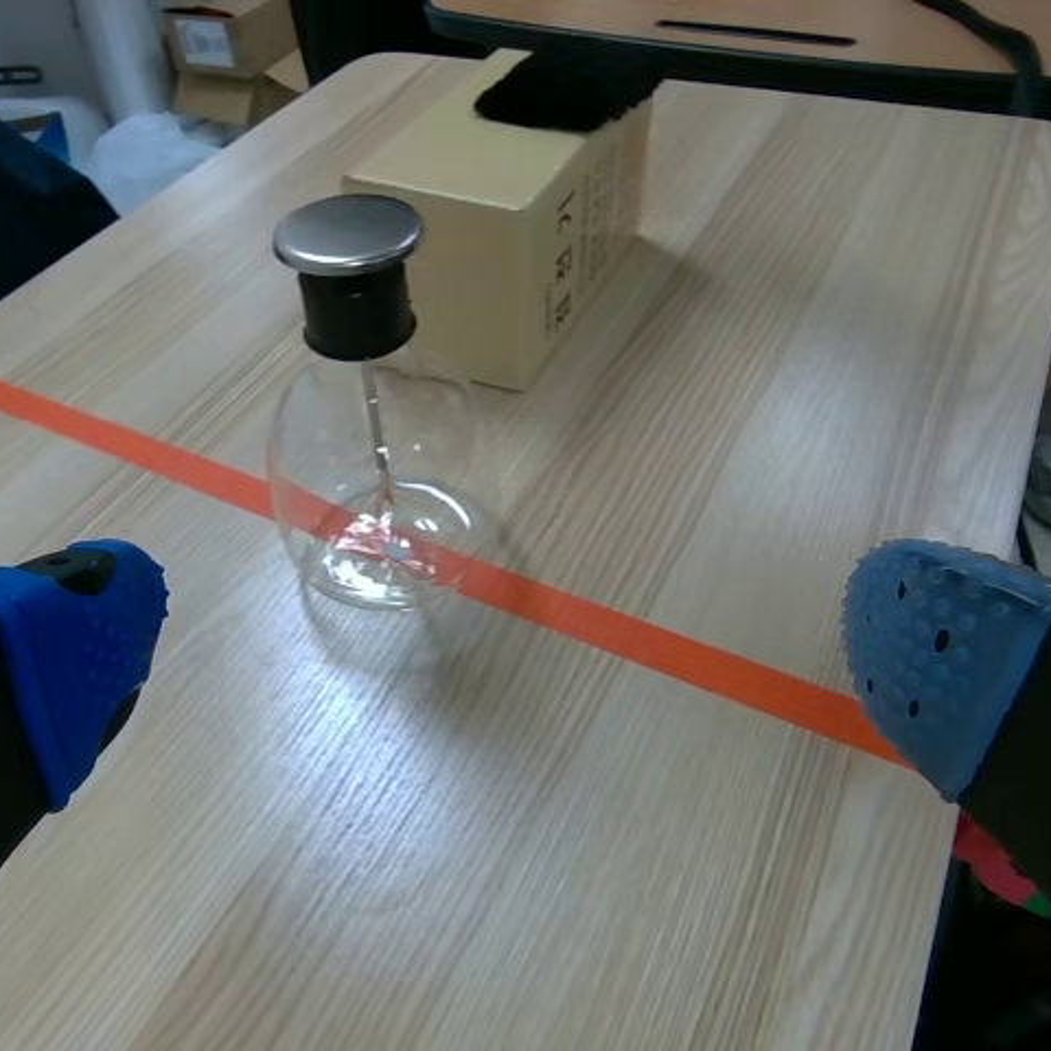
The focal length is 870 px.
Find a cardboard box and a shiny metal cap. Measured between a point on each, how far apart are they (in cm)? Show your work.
Cardboard box: pixel (530, 213), depth ≈ 38.3 cm
Shiny metal cap: pixel (347, 235), depth ≈ 27.3 cm
Offset across the image ≈ 8.6 cm
Depth offset = 38.3 − 27.3 = 11.0 cm
Straight-line distance = √(offset across the image² + depth offset²) = √(8.6² + 11.0²) = 14.0 cm
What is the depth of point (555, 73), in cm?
44.0
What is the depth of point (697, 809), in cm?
29.7
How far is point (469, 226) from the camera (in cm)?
39.4
